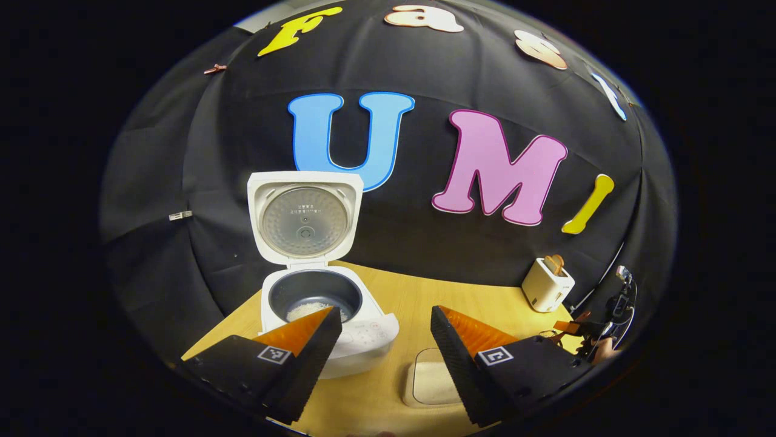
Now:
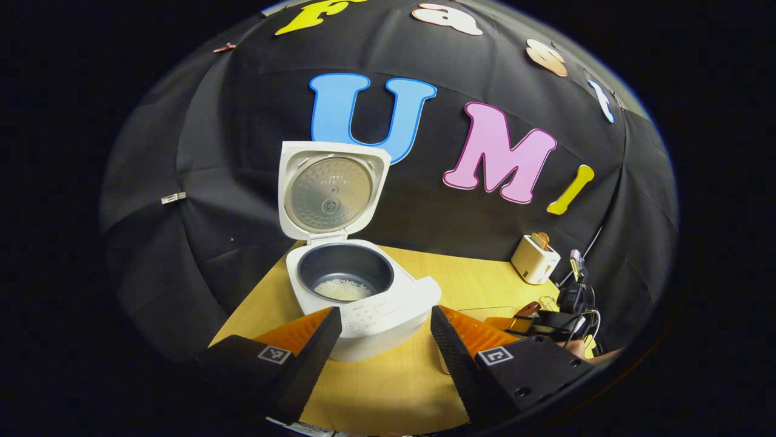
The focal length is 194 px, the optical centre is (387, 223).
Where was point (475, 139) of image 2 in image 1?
[465, 154]
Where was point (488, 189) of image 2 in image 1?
[488, 212]
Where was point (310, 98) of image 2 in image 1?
[290, 122]
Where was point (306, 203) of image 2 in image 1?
[280, 231]
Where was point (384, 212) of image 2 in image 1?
[374, 237]
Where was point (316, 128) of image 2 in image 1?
[298, 153]
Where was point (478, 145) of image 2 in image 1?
[469, 161]
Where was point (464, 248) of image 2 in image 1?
[466, 275]
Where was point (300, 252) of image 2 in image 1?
[275, 277]
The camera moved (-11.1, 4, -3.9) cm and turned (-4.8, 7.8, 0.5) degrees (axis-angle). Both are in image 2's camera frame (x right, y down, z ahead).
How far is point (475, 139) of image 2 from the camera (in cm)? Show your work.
Match in image 1: (465, 154)
Lens distortion: too large to triangulate
Depth ≈ 43.7 cm
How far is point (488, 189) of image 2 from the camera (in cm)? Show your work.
Match in image 1: (488, 212)
Lens distortion: too large to triangulate
Depth ≈ 53.4 cm
